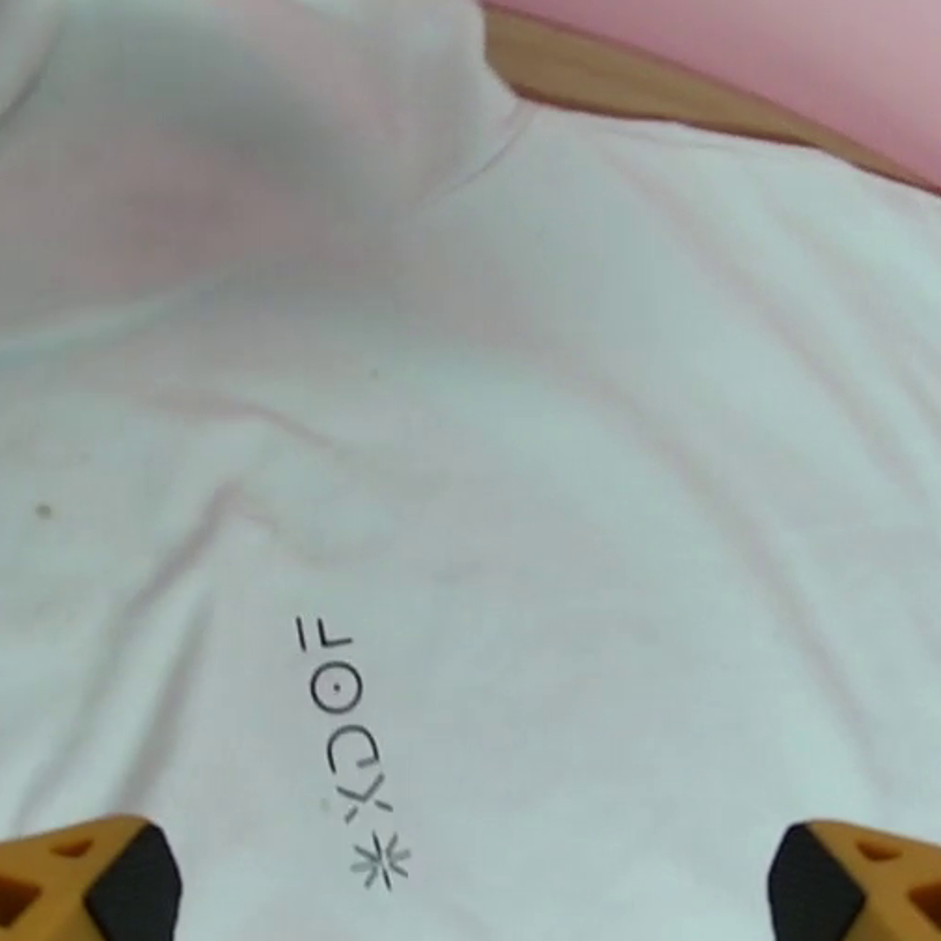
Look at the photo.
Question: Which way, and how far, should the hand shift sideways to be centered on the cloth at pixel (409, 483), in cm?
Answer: Left: 1.6 cm.

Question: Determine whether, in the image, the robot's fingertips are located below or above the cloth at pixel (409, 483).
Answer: Below.

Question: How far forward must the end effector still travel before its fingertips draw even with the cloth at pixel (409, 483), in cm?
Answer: Approx. 13.1 cm.

